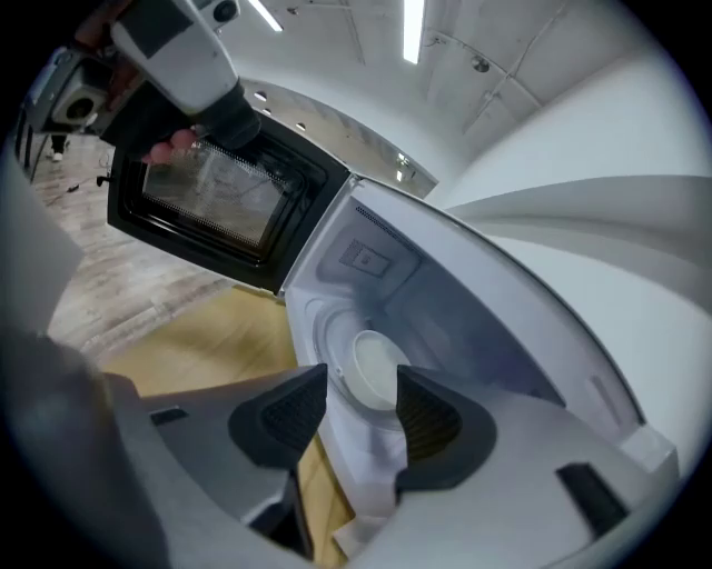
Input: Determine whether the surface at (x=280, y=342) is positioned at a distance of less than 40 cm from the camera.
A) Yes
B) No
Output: A
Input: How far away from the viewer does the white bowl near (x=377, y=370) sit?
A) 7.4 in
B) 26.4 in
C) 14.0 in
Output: A
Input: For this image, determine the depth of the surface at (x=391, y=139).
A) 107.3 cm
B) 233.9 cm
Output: B
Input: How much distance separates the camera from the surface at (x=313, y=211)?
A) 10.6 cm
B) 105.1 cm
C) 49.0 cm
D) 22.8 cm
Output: D
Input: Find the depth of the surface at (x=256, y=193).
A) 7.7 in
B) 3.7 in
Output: A
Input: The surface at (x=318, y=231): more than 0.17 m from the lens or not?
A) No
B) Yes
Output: B
